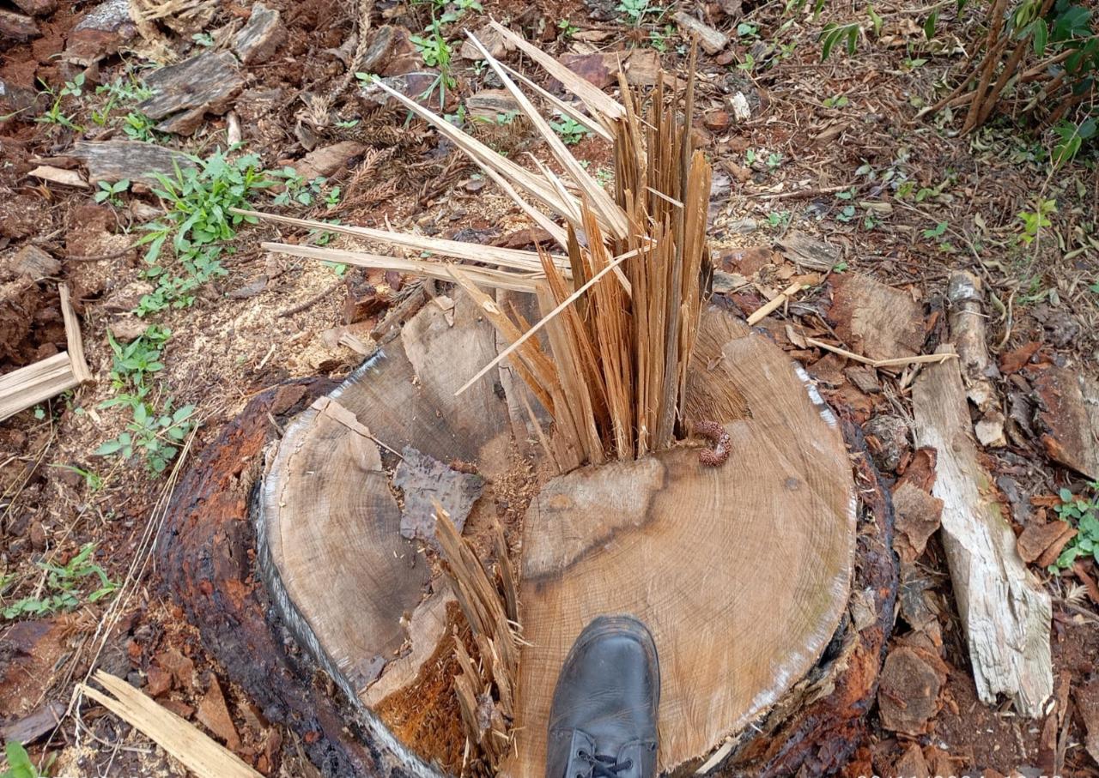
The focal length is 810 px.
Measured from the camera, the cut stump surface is 79 cm away.
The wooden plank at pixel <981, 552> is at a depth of 95 cm.
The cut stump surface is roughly 57 cm across.
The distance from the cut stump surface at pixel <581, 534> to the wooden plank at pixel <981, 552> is 50 cm.
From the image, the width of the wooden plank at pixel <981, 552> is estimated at 8 cm.
